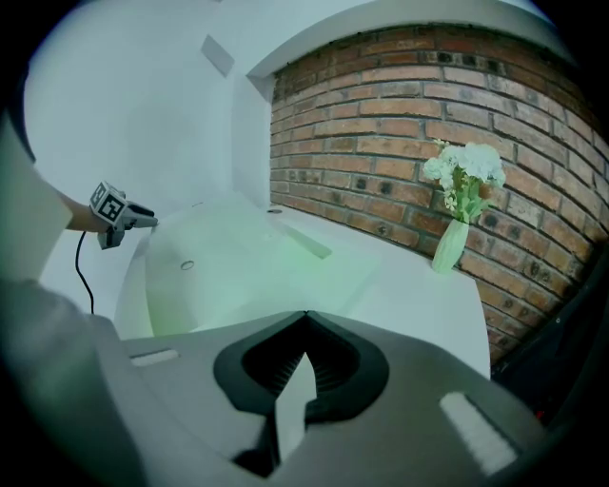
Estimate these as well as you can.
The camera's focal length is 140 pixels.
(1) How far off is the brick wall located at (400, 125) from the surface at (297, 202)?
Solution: about 46.4 centimetres
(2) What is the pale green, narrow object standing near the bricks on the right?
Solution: A vase
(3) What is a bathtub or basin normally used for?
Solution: Holding water for washing
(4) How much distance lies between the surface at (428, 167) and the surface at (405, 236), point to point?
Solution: about 20.3 centimetres
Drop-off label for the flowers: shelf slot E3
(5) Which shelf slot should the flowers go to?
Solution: E3
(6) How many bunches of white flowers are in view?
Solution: One
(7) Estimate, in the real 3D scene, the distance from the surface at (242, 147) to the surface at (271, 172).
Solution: about 18.8 centimetres
